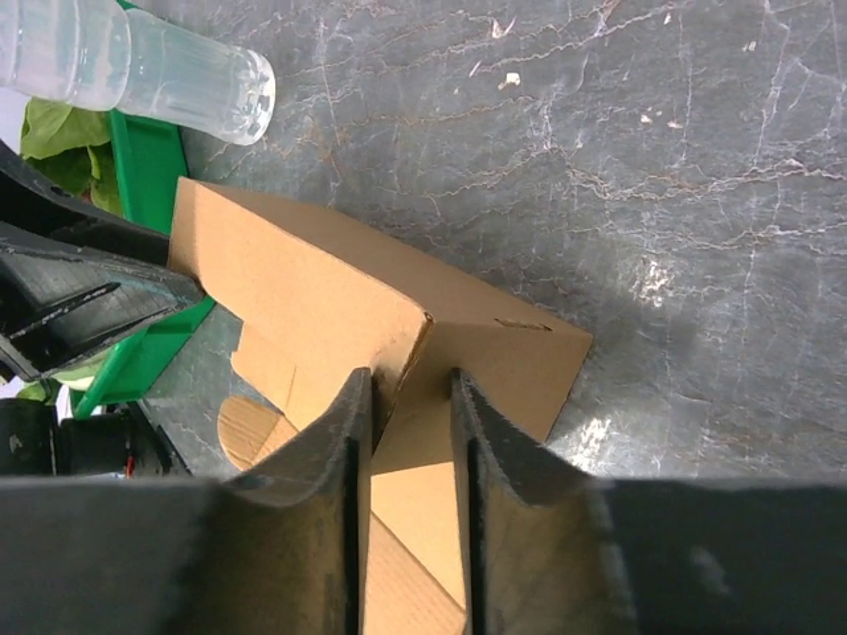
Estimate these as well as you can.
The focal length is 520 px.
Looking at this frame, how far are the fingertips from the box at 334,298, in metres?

0.034

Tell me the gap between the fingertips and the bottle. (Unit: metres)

0.269

